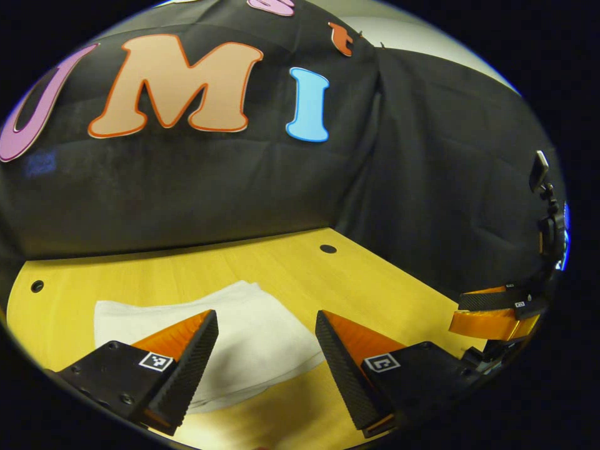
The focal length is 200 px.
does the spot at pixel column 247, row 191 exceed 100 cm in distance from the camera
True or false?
False.
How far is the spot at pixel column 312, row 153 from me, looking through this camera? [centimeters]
About 54.8 cm.
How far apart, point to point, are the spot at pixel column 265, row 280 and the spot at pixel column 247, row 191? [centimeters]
About 24.8 cm.
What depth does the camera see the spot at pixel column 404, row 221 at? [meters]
About 0.763 m.
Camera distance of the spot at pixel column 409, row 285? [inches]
About 19.1 in.
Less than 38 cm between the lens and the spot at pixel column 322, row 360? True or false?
True.
